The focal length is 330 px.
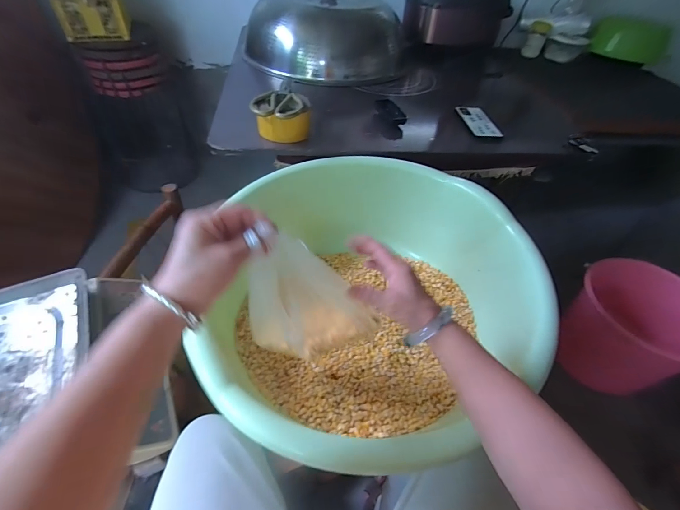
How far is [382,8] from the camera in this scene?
1093 millimetres

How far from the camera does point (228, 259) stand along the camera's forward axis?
277 mm

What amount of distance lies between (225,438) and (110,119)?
4.864 ft

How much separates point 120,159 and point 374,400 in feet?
5.067

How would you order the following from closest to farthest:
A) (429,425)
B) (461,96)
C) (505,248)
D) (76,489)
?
1. (76,489)
2. (429,425)
3. (505,248)
4. (461,96)

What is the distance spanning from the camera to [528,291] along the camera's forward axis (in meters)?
0.539

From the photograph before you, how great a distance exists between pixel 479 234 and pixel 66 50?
1570 mm

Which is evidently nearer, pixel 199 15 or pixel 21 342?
pixel 21 342

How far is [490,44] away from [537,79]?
0.408 metres

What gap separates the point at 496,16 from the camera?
120.3 centimetres

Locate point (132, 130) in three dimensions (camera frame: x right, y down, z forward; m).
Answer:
(-0.925, -0.555, 1.472)

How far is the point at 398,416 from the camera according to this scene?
19.71 inches

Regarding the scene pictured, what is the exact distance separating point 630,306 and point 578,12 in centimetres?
120.7

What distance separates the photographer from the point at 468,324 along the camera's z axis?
0.663 meters

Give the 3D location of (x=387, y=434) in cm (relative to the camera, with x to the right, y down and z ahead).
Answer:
(6.8, 25.9, 47.7)

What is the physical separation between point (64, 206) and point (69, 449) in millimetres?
1168

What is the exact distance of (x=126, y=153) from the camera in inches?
58.43

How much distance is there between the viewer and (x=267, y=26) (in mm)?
1033

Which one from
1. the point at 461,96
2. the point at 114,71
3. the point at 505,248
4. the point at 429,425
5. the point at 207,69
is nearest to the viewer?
the point at 429,425

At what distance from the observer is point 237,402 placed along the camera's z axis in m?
0.405

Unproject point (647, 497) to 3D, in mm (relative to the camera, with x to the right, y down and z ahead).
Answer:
(855, 675, 920)

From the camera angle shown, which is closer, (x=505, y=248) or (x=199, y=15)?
(x=505, y=248)
